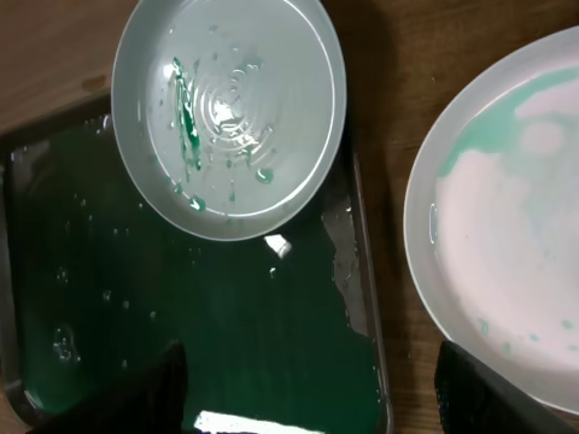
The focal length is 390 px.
| depth reading for the spot at pixel (110, 345) (meters) | 0.36 |
| the spot at pixel (121, 247) ↔ the spot at pixel (110, 345) distance (meters) | 0.09 |
| depth at the spot at pixel (196, 169) (meters) | 0.30 |
| camera range gap the spot at pixel (9, 22) over the spot at pixel (443, 239) (meters) | 0.20 |
| lens-to-spot at pixel (518, 46) distance (meters) | 0.21 |
| direct distance the spot at pixel (440, 25)–the spot at pixel (196, 169) (meters) | 0.19 |
| more remote of the spot at pixel (440, 25) and the spot at pixel (121, 247) | spot at pixel (121, 247) |
